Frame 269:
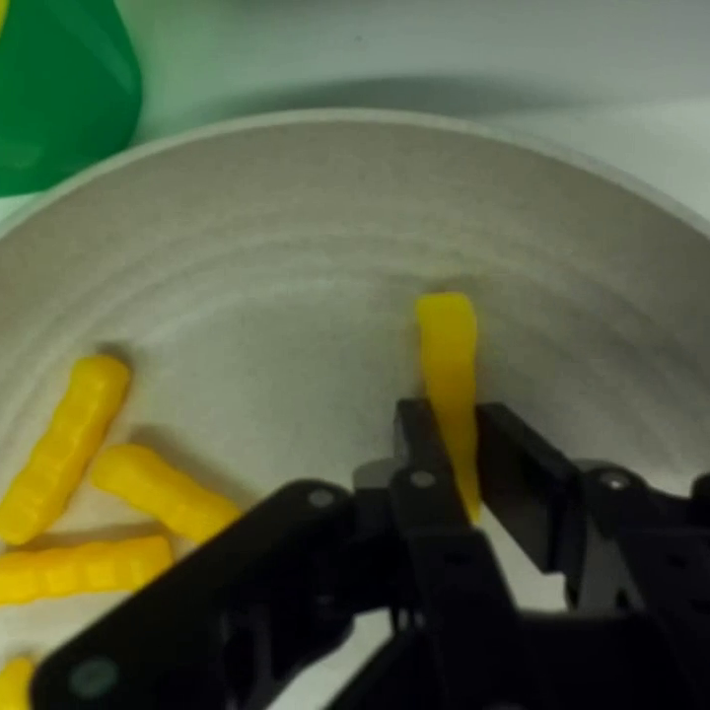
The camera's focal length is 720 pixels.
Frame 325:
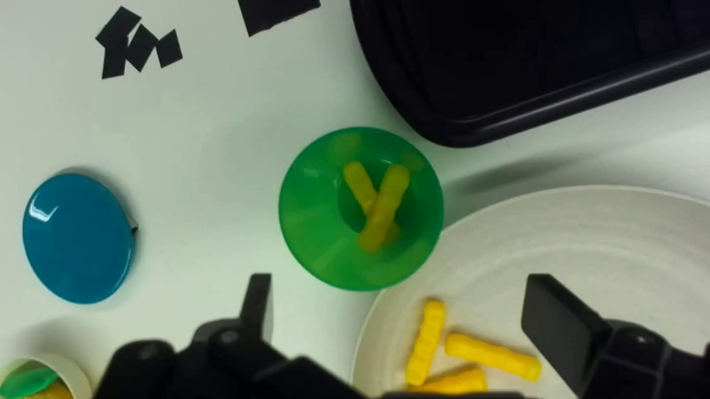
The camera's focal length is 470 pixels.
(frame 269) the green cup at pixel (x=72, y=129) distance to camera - 14.8 cm
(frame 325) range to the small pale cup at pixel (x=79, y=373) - 35.2 cm
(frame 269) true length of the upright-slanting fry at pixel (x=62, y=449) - 5.4 cm
